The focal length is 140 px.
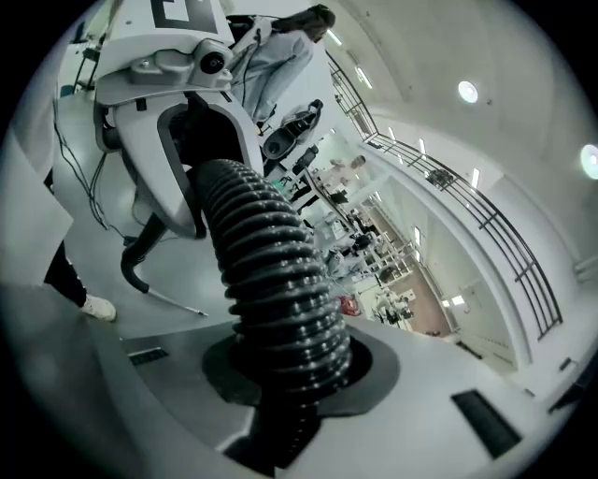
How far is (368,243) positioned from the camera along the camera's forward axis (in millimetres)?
1821

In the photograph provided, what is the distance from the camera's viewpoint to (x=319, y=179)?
213.8cm

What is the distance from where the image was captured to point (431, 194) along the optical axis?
249.4cm

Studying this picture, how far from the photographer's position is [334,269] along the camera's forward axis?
206.9 cm

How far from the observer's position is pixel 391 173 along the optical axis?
350.2 cm

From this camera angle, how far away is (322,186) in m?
2.05
